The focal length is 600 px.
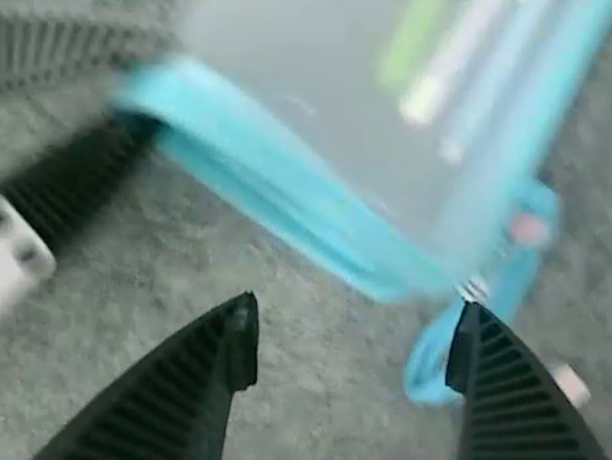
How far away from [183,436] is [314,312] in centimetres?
17.7

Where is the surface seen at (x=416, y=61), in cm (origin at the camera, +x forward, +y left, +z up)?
(24.9, -4.6, 7.0)

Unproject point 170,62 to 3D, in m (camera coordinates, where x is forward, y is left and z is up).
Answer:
(0.155, 0.035, 0.043)

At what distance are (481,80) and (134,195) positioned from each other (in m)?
0.154

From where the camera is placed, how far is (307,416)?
0.908ft

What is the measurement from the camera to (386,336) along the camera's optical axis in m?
0.273

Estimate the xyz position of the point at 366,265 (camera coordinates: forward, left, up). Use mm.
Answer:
(195, -20, -12)

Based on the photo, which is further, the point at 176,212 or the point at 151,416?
the point at 176,212

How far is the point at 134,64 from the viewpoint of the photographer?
6.08 inches

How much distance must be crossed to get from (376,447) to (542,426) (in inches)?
8.02

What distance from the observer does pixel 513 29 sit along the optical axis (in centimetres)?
25.0

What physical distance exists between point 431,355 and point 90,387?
154 millimetres

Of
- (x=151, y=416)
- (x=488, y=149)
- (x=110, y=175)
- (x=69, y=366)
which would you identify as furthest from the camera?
(x=69, y=366)

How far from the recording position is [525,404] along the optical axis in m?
0.096

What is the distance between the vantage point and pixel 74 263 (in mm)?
257

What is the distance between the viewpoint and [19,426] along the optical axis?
0.268m

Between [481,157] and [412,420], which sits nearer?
[481,157]

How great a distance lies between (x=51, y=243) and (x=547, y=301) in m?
0.222

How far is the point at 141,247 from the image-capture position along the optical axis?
25.8cm

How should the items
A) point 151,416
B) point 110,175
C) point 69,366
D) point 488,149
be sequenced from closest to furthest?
1. point 151,416
2. point 110,175
3. point 488,149
4. point 69,366

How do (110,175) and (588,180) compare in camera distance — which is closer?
(110,175)

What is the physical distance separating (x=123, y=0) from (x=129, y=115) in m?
0.105

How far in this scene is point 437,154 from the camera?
24.8 cm
